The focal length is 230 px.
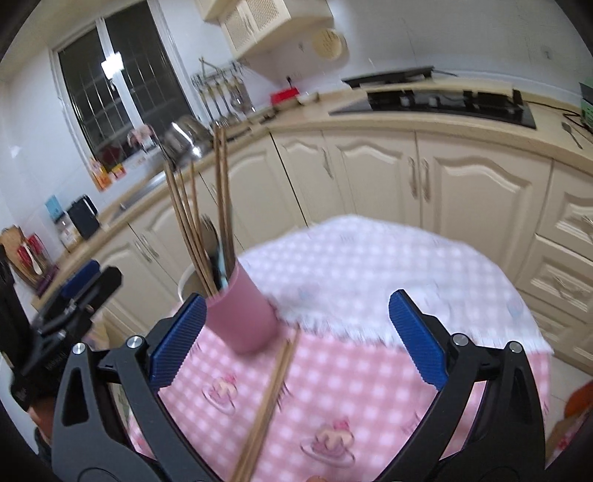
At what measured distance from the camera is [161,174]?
128.7cm

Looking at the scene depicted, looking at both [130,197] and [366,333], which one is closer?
[366,333]

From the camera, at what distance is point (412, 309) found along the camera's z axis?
0.090 m

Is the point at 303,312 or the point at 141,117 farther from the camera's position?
the point at 141,117

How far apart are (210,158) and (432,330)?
112.6 centimetres

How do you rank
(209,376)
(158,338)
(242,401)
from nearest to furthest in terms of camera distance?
(158,338)
(242,401)
(209,376)

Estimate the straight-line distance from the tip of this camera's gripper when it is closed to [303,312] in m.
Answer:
0.164

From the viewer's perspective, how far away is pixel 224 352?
26.9 cm

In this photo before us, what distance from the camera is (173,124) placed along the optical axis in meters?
1.096

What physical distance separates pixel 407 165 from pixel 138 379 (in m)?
0.749

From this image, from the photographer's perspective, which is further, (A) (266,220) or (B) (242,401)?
(A) (266,220)

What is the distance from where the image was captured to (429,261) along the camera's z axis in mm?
270

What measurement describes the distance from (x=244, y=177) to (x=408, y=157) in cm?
82.3

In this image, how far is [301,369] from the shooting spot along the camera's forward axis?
22.1cm

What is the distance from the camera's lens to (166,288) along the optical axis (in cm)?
105.8

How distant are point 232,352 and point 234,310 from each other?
0.098m

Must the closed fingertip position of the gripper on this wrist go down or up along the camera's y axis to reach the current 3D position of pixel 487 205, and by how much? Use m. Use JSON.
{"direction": "up", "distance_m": 0.099}

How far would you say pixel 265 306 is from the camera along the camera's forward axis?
26.3 centimetres

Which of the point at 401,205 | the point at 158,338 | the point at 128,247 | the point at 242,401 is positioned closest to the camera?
the point at 158,338

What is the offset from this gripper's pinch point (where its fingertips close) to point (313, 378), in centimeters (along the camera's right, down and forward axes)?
(1.5, 12.5, 7.9)

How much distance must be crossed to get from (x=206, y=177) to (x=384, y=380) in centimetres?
108.5

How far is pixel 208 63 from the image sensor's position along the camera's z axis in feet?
4.129

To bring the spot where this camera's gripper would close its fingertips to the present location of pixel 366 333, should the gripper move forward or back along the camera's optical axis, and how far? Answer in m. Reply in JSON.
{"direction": "forward", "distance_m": 0.098}

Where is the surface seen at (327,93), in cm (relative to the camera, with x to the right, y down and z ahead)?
(19.9, -92.5, 137.7)

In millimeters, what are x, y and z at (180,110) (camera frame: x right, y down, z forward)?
(-873, -871, 1364)

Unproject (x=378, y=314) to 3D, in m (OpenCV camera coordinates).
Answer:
(0.093, 0.100, 0.242)

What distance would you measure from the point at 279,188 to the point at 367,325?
3.748 ft
